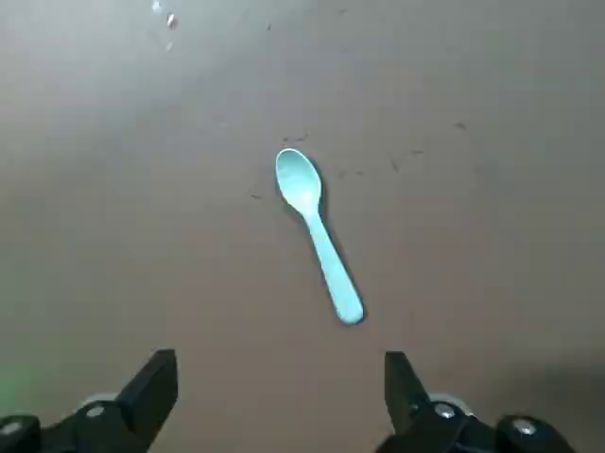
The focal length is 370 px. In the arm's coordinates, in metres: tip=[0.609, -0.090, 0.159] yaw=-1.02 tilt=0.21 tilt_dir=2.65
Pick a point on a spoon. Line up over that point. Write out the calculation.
Spoon: at (299, 181)
Where the gripper would land: (326, 255)
Offset right in the picture ≈ -0.022 m
Offset up in the picture ≈ 0.060 m
Picture right, in the arm's axes = (cos(yaw), sin(yaw)) = (cos(-1.02), sin(-1.02)) = (0.523, -0.852)
Picture up, in the arm's axes = (-sin(yaw), cos(yaw)) = (0.852, 0.523)
Move = offset right · picture right + offset up · picture up = -0.022 · (0.523, -0.852) + 0.060 · (0.852, 0.523) = (0.040, 0.050) m
New position = tip + move = (0.609, -0.090) + (0.040, 0.050) = (0.649, -0.040) m
Length of the move = √(0.040² + 0.050²) = 0.064 m
Already lined up (within 0.02 m)? 0.064 ≥ 0.02, so no
